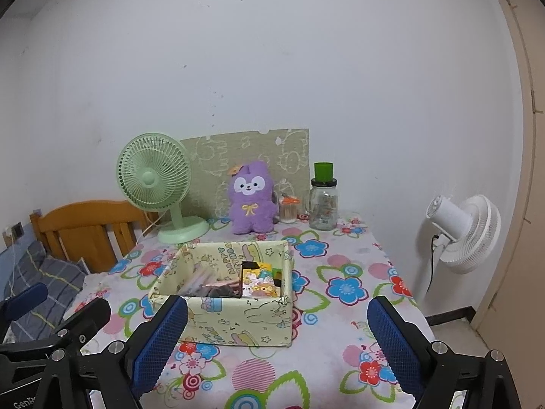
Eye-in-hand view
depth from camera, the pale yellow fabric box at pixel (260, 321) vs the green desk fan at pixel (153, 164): closer
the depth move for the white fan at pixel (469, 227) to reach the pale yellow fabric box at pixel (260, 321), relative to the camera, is closer
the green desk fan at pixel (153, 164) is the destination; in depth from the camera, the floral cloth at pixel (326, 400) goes farther
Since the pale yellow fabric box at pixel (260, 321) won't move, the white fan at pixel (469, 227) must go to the left in the image to meet it.
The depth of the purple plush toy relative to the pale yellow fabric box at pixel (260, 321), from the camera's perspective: farther.
